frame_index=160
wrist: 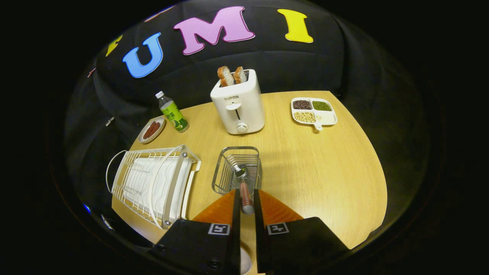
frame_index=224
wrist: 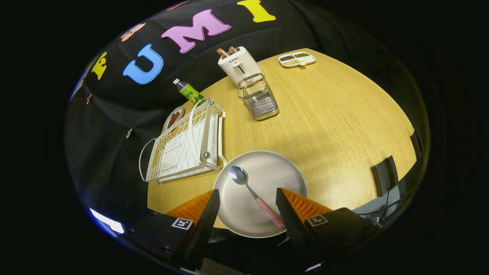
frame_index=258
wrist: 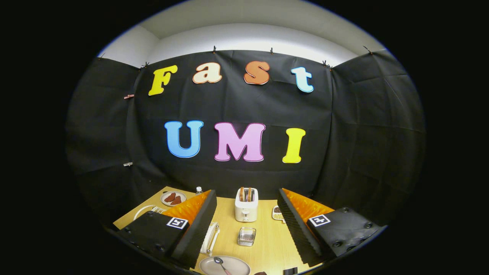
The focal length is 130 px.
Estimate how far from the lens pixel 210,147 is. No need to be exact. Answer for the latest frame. 0.86 m
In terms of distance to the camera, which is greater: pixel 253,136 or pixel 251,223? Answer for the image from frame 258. pixel 253,136
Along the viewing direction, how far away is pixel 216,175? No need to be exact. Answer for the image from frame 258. 0.89 m
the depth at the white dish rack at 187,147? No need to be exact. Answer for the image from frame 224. 0.44 m
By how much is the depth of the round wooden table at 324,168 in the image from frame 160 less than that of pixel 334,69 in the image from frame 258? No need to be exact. 0.47 m
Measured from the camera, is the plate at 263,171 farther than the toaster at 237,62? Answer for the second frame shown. no
